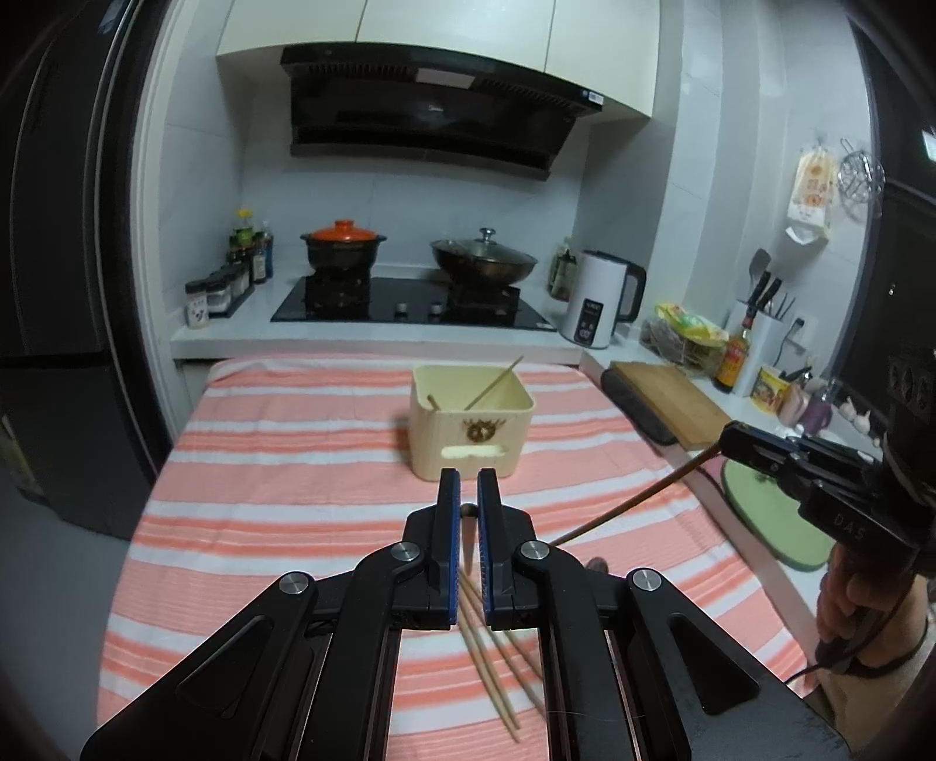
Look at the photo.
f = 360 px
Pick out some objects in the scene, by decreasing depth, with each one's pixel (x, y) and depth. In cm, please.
- black gas stove: [314, 298]; 89.2 cm
- orange lidded pot: [345, 248]; 86.5 cm
- white electric kettle: [592, 316]; 86.2 cm
- spice jar: [229, 271]; 79.9 cm
- black range hood: [384, 99]; 78.4 cm
- sauce bottle: [737, 348]; 75.5 cm
- spice jar: [219, 296]; 73.6 cm
- spice jar: [197, 312]; 67.1 cm
- wooden cutting board: [695, 420]; 60.8 cm
- wooden chopstick: [485, 669]; 27.6 cm

